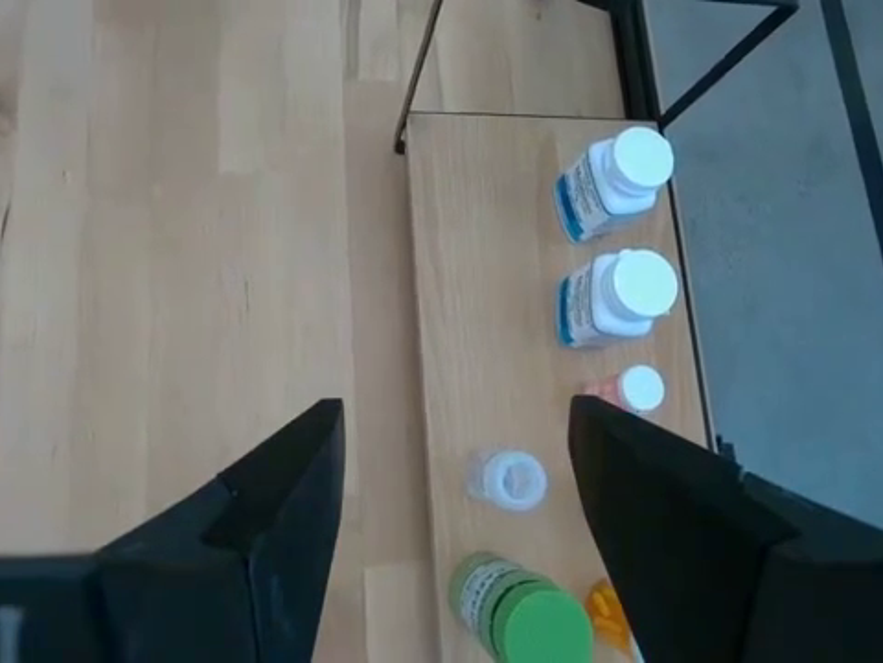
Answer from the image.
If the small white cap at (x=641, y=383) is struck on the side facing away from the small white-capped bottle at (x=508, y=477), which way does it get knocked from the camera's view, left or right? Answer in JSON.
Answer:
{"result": "left"}
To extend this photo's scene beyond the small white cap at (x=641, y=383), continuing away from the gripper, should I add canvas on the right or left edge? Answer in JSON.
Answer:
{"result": "right"}
